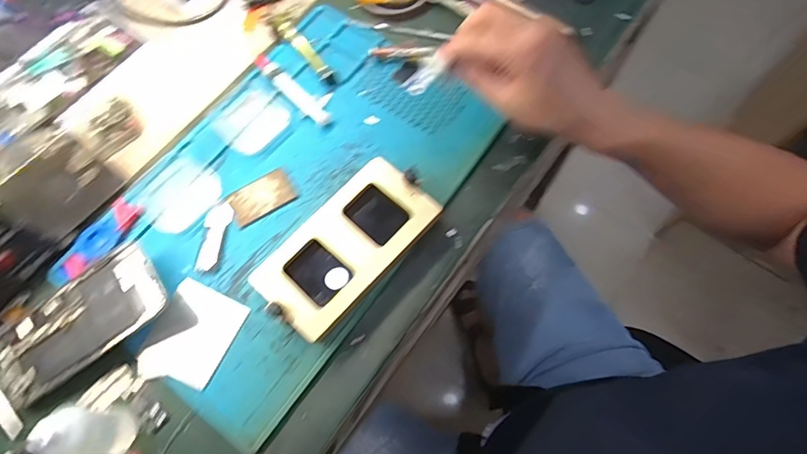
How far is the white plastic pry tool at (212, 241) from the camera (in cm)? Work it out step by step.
Opposite edges: (225, 201), (200, 271)
Real size parallel to the image plane ~ 6.7 cm
Size in pixels = sqrt((225 - 200)**2 + (271 - 201)**2) = 74 px
Focal length ~ 460 px
Distance from the camera = focal length * real size / size in pixels = 460 * 6.7 / 74 = 41.6 cm
